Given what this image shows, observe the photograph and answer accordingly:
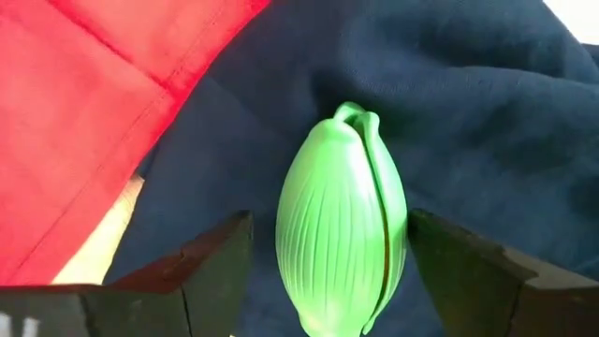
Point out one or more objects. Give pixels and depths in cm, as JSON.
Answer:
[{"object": "green pod", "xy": [342, 235], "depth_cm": 9.4}]

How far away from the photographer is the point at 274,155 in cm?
12.1

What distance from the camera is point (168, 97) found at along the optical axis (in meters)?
0.125

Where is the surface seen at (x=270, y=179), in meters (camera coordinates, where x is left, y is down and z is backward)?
(0.015, 0.004, -0.127)

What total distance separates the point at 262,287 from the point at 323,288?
56mm

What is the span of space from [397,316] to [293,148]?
4.23 inches

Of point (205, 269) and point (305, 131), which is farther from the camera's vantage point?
point (305, 131)

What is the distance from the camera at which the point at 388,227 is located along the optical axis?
0.096 meters

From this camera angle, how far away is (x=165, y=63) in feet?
0.393

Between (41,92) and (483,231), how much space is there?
197mm

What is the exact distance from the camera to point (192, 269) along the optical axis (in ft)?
0.208

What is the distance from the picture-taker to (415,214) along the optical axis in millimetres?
100

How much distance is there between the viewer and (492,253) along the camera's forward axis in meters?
0.070

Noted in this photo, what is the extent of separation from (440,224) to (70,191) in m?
0.154

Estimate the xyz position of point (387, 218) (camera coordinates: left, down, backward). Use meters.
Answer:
(-0.026, 0.016, -0.095)

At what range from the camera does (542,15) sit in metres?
0.103

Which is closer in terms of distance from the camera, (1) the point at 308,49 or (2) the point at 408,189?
(1) the point at 308,49
